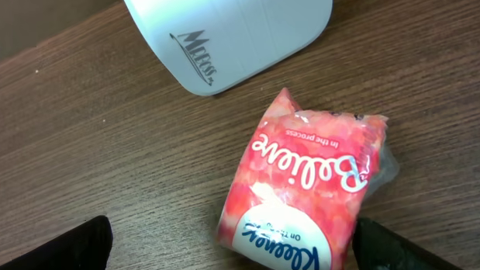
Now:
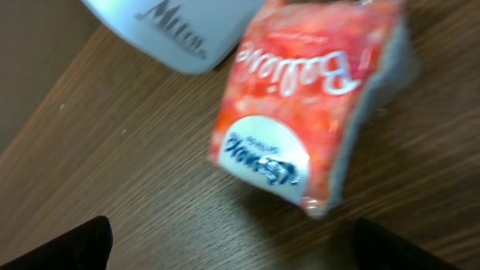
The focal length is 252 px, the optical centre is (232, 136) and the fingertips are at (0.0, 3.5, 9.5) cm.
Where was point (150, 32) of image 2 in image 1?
[176, 50]
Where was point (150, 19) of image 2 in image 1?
[181, 41]
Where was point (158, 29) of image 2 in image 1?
[185, 50]
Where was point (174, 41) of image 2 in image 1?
[193, 63]
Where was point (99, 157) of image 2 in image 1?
[67, 137]
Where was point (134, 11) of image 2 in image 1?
[169, 30]
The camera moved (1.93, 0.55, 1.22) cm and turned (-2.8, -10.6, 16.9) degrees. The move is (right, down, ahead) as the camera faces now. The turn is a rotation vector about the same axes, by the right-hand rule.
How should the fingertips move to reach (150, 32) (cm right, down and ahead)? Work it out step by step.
In image 1: (176, 50)
Lens distortion: small
Without the rotation = (176, 50) rotated by (2.8, 10.6, -16.9) degrees = (199, 52)
Parallax in x = 199 - 150 = 49 px
Pixels from centre = 199 - 232 = -33 px
Depth = (focal length × move right - pixels from centre × move ahead) / parallax = (252 × 1.93 - (-33) × 1.22) / 49 = (486.36 - (-40.26)) / 49 = 526.62 / 49 = 10.7 cm
Right of the camera = (x - centre x) × depth / focal length = (150 - 232) × 10.7 / 252 = -3.5 cm
Down from the camera = (y - centre y) × depth / focal length = (32 - 136) × 10.7 / 252 = -4.4 cm
From the fingertips = (right, down, depth) - fingertips = (-3.5, -4.4, 10.7) - (0.0, 3.5, 9.5) = (-3.5, -7.9, 1.2) cm
Would closing now pinch that exact spot? no
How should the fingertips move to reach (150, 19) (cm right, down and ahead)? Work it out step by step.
In image 1: (181, 41)
Lens distortion: small
Without the rotation = (181, 41) rotated by (2.8, 10.6, -16.9) degrees = (200, 42)
Parallax in x = 200 - 150 = 50 px
Pixels from centre = 200 - 232 = -32 px
Depth = (focal length × move right - pixels from centre × move ahead) / parallax = (252 × 1.93 - (-32) × 1.22) / 50 = (486.36 - (-39.04)) / 50 = 525.4 / 50 = 10.5 cm
Right of the camera = (x - centre x) × depth / focal length = (150 - 232) × 10.5 / 252 = -3.4 cm
Down from the camera = (y - centre y) × depth / focal length = (19 - 136) × 10.5 / 252 = -4.9 cm
From the fingertips = (right, down, depth) - fingertips = (-3.4, -4.9, 10.5) - (0.0, 3.5, 9.5) = (-3.4, -8.4, 1.0) cm
Would closing now pinch that exact spot? no
